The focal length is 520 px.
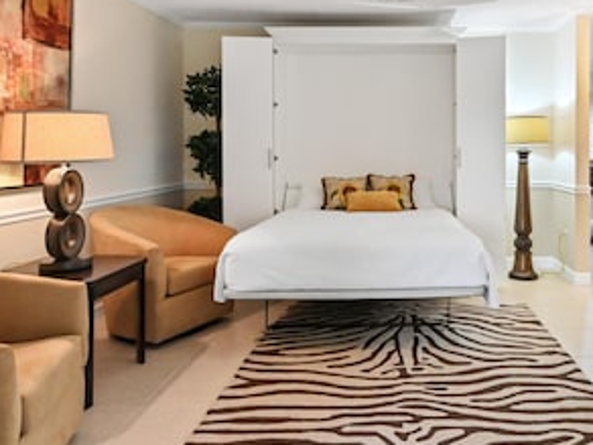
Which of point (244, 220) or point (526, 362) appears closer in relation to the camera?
point (526, 362)

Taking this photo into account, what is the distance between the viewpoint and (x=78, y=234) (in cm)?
309

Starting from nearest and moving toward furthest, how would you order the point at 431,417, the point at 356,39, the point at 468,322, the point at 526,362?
the point at 431,417
the point at 526,362
the point at 468,322
the point at 356,39

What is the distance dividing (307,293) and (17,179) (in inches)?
69.3

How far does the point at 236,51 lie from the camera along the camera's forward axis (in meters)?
4.68

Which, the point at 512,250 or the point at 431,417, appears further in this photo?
the point at 512,250

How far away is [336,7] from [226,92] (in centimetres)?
124

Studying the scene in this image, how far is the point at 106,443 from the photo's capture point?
2.55 metres

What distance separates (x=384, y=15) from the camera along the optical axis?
455 centimetres

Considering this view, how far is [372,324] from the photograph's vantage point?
12.5 feet

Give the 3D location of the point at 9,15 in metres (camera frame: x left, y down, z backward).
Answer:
(1.54, -1.16, -3.11)

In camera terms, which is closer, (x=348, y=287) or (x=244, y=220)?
(x=348, y=287)

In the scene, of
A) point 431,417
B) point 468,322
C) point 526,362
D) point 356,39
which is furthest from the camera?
point 356,39

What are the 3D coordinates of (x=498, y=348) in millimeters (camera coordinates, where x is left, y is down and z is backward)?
(-1269, 777, -3180)

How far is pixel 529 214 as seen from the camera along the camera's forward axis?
4541 millimetres

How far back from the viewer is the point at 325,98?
500cm

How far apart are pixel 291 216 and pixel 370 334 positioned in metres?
1.10

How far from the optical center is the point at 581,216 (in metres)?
4.33

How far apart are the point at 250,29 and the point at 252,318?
111 inches

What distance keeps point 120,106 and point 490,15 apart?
3.24m

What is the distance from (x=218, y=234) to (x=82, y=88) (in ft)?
4.49

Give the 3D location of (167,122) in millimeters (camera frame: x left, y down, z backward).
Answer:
(1147, -960, -5114)

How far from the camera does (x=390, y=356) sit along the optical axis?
3228 mm
